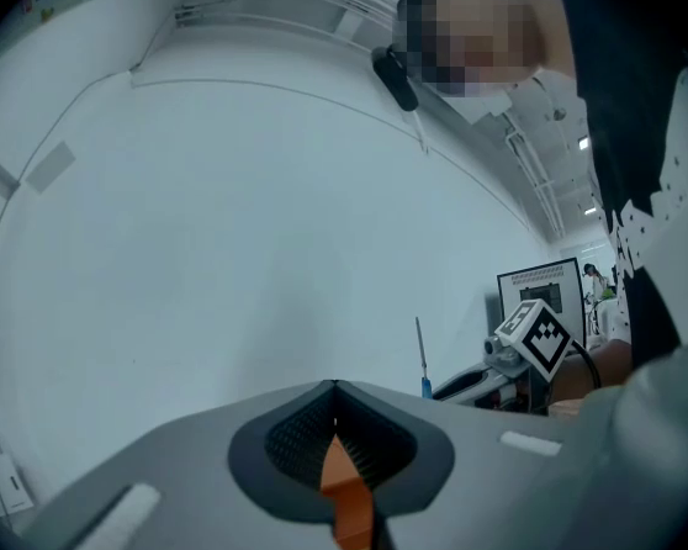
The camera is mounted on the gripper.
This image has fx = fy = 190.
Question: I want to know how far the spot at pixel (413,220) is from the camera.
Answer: 29.4 in

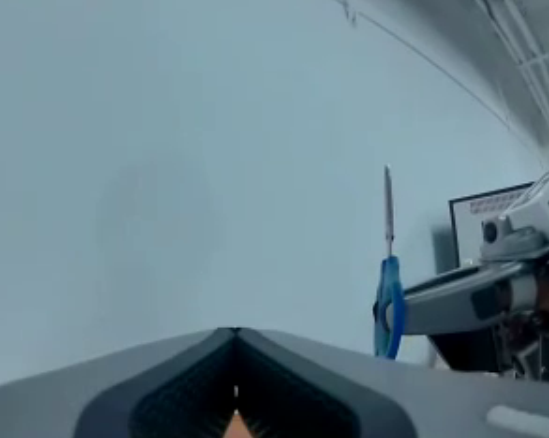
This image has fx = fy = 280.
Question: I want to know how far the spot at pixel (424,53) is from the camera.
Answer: 56.5 in

